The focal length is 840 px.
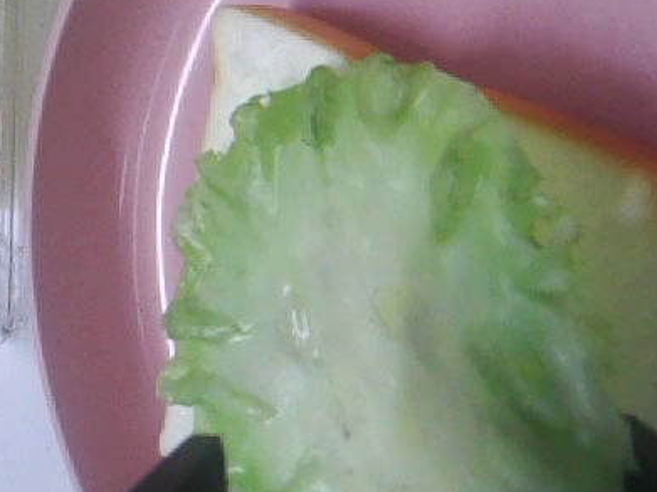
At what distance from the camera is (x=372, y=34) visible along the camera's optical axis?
170 millimetres

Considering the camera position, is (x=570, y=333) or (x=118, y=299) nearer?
(x=570, y=333)

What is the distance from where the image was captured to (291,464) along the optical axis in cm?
13.3

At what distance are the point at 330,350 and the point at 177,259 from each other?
97mm

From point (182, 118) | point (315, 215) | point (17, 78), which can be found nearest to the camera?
point (315, 215)

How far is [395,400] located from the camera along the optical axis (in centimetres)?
12.1

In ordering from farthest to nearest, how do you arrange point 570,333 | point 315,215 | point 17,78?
point 17,78
point 315,215
point 570,333

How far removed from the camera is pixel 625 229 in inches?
4.61

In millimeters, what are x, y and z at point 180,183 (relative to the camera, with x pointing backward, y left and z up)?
(-209, 36, 15)

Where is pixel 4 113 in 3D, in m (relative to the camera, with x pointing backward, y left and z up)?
(-0.269, 0.099, 0.040)

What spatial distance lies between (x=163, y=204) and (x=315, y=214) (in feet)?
0.313

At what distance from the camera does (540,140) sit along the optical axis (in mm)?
125

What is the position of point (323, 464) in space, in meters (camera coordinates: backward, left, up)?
(-0.130, 0.001, -0.034)

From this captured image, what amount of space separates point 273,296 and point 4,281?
18.1 centimetres

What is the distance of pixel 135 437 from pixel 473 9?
136 mm

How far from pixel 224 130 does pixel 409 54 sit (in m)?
0.039

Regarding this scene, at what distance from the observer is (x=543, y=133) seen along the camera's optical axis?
12.5 cm

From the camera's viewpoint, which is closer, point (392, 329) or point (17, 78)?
point (392, 329)

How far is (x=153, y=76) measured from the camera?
0.658 ft

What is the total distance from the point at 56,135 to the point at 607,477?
0.150 meters

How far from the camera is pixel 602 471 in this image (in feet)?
0.343

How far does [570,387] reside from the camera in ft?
0.346

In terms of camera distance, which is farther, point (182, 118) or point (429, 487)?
point (182, 118)
